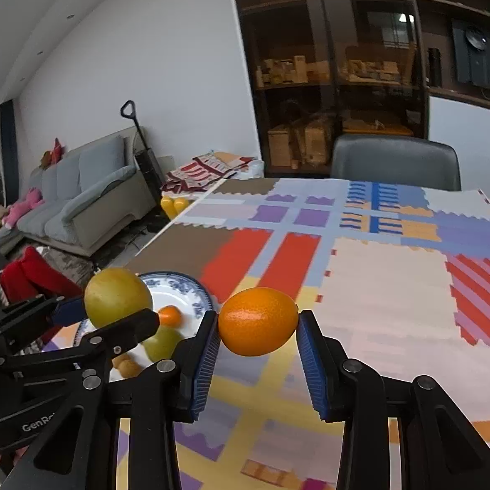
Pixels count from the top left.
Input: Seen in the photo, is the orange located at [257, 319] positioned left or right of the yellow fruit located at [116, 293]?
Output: Right.
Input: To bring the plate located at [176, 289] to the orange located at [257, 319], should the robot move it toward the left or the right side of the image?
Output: Right.
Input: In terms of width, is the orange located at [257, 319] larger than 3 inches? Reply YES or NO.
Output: NO.
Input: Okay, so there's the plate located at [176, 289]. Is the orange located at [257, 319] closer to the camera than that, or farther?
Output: Closer.
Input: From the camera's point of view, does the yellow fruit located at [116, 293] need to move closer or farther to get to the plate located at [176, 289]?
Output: Farther.
